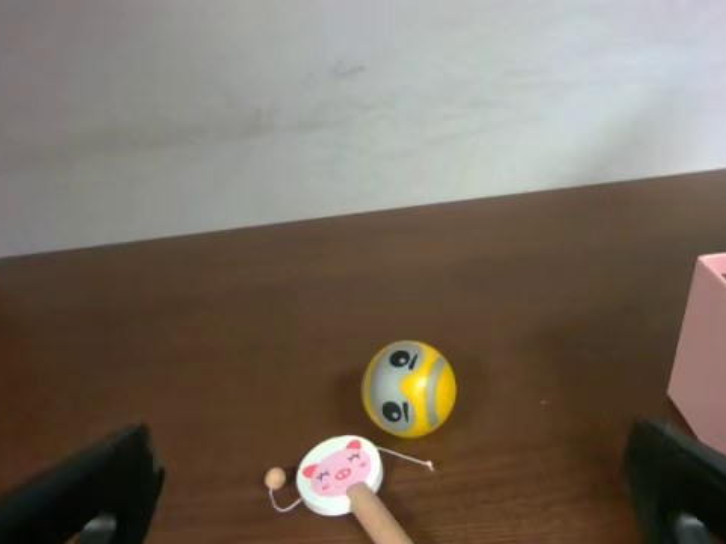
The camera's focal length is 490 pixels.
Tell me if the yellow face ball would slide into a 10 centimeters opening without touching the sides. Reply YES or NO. YES
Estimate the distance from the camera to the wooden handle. 25.5 centimeters
